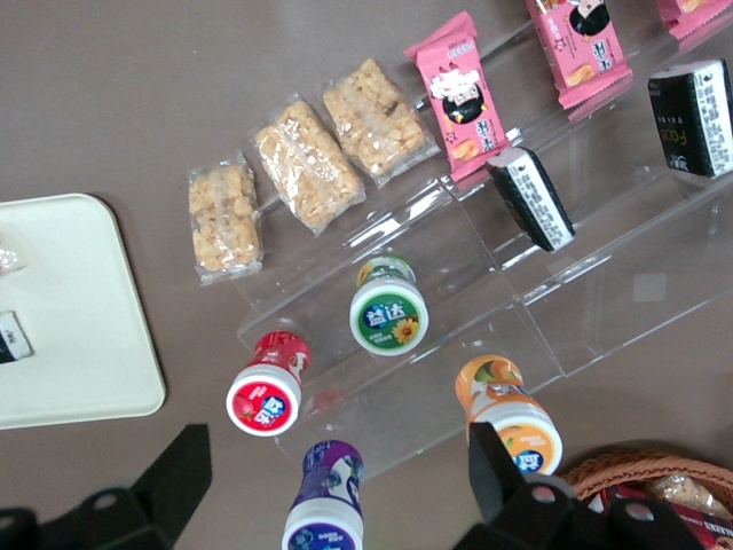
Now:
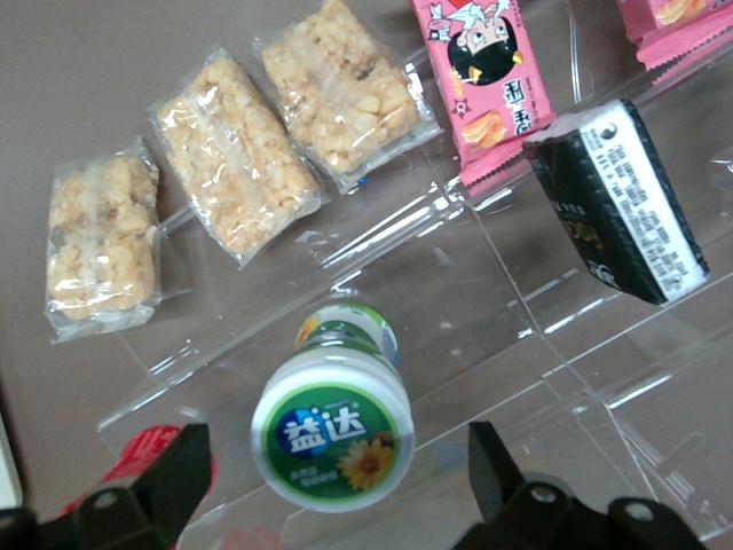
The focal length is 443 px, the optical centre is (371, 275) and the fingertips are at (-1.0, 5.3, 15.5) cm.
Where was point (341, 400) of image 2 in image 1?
[394, 300]
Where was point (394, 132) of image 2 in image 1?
[410, 150]
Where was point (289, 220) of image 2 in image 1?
[346, 206]
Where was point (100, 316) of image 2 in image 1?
[229, 269]
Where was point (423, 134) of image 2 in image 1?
[428, 151]
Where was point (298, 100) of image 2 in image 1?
[349, 128]
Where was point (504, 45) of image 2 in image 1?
[476, 100]
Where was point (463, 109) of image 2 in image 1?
[452, 138]
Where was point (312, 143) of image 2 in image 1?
[358, 157]
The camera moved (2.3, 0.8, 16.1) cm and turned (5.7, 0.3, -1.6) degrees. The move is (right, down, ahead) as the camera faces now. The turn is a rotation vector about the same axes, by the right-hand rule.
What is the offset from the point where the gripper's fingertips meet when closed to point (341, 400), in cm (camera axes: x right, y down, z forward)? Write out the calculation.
In image 1: (394, 300)
Lens distortion: small
Without the rotation = (394, 300) rotated by (-5.7, -0.3, 1.6) degrees = (391, 345)
Disparity in y = 345 - 400 = -55 px
Pixels from centre = 345 - 275 = 70 px
Depth = (focal length * move down - pixels from centre * move ahead) / disparity = (443 * 0.8 - 70 * 16.1) / (-55) = (354.4 - 1127) / (-55) = -772.6 / (-55) = 14.0 cm
Right of the camera = (x - centre x) * depth / focal length = (341 - 371) * 14.0 / 443 = -0.9 cm
Down from the camera = (y - centre y) * depth / focal length = (400 - 275) * 14.0 / 443 = 4.0 cm
From the fingertips = (right, down, depth) - fingertips = (-0.9, 4.0, 14.0) - (-1.0, 5.3, 15.5) = (0.1, -1.3, -1.5) cm
Between the fingers? maybe
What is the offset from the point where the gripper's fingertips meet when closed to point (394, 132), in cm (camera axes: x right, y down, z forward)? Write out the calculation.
In image 1: (410, 150)
Lens distortion: small
Without the rotation = (410, 150) rotated by (-5.7, -0.3, 1.6) degrees = (410, 198)
Disparity in y = 198 - 132 = 66 px
Pixels from centre = 198 - 275 = -77 px
Depth = (focal length * move down - pixels from centre * move ahead) / disparity = (443 * 0.8 - (-77) * 16.1) / 66 = (354.4 - (-1239.7)) / 66 = 1594.1 / 66 = 24.2 cm
Right of the camera = (x - centre x) * depth / focal length = (394 - 371) * 24.2 / 443 = 1.3 cm
Down from the camera = (y - centre y) * depth / focal length = (132 - 275) * 24.2 / 443 = -7.8 cm
From the fingertips = (right, down, depth) - fingertips = (1.3, -7.8, 24.2) - (-1.0, 5.3, 15.5) = (2.3, -13.1, 8.7) cm
Between the fingers? no
